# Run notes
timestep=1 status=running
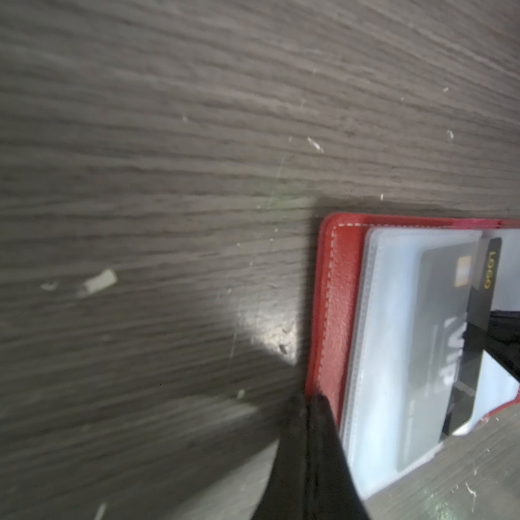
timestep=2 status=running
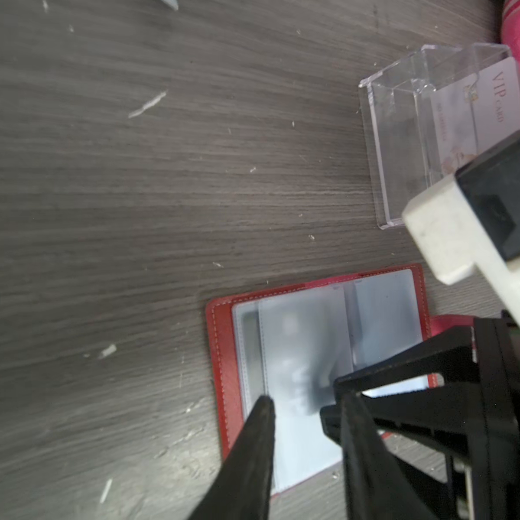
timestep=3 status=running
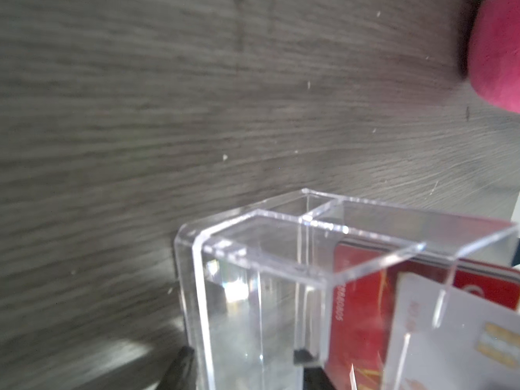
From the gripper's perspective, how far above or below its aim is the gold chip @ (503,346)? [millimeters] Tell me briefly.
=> Offset is 25 millimetres up.
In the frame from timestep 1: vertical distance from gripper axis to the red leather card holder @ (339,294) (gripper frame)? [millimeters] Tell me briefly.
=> Just 36 millimetres up.
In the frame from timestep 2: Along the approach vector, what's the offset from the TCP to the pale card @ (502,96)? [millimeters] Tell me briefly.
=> About 152 millimetres along the axis.
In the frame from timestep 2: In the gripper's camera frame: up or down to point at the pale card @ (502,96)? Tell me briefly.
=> Up in the wrist-cam view.
